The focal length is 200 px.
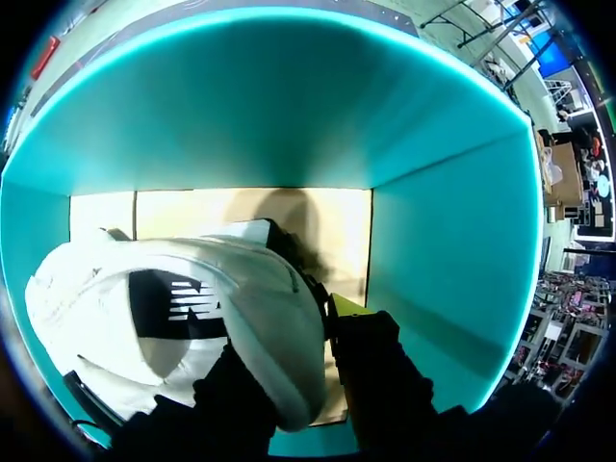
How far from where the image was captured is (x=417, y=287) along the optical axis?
98 mm

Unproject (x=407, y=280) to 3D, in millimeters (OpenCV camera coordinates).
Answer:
(56, 35, 108)

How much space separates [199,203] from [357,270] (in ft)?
0.450

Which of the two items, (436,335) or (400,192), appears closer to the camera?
(436,335)

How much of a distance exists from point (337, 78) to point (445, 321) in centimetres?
10.2

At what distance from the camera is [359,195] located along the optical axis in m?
0.159

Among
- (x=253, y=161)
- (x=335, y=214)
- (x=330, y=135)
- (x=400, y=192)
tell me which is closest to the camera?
(x=330, y=135)

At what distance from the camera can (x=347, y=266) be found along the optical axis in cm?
15.9

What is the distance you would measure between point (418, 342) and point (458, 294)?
4.2 centimetres

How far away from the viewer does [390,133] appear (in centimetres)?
6.0

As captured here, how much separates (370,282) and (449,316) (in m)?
0.088

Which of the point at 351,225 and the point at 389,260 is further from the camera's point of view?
the point at 351,225

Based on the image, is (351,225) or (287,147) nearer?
(287,147)

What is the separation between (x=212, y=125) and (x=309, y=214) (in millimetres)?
107

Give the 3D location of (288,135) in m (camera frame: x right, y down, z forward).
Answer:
(-0.008, -0.030, 0.065)

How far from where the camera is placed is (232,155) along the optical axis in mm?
82

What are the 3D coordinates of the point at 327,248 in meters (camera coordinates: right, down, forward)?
(0.012, 0.021, 0.156)

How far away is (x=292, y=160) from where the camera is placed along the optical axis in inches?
3.62

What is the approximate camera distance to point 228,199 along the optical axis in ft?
0.475

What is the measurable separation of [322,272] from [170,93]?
14.8 cm

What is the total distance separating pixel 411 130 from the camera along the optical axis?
0.184 feet

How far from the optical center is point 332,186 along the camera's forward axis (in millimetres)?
145

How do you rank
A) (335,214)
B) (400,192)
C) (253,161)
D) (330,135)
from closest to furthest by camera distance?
1. (330,135)
2. (253,161)
3. (400,192)
4. (335,214)
